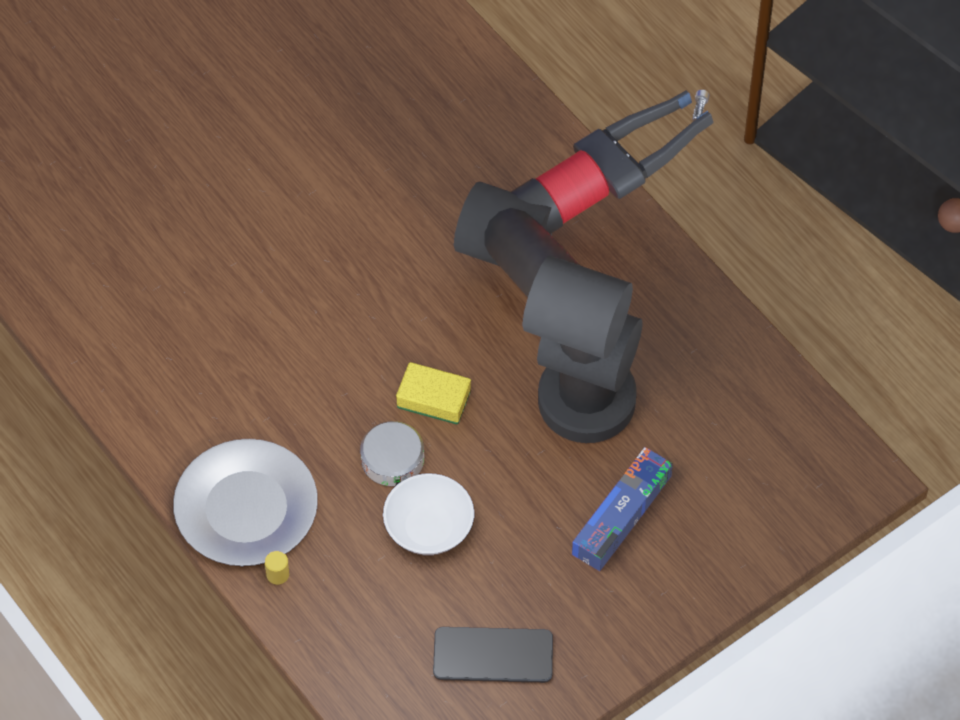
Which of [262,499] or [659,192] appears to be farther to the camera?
[659,192]

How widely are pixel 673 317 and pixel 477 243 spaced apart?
301 mm

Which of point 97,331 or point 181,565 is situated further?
point 181,565

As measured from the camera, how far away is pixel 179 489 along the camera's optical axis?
4138 mm

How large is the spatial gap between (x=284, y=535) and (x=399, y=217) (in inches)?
20.99

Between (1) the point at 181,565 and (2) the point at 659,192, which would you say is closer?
(1) the point at 181,565

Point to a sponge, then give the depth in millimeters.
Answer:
(433, 393), 4194 millimeters

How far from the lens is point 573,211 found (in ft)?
13.91

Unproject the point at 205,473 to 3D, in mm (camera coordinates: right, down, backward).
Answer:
(-367, 152, -4157)

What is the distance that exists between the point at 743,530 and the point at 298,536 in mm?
590

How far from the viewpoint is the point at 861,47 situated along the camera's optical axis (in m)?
5.03

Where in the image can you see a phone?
(493, 654)

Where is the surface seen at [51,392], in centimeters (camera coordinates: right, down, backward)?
(-69.4, 5.3, -503.3)

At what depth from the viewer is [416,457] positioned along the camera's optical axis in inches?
163.05

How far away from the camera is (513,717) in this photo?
3.98 metres

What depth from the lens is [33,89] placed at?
4501 millimetres

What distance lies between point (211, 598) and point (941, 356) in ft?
4.10

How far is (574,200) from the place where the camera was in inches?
166.51

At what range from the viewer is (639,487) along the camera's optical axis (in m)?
4.12
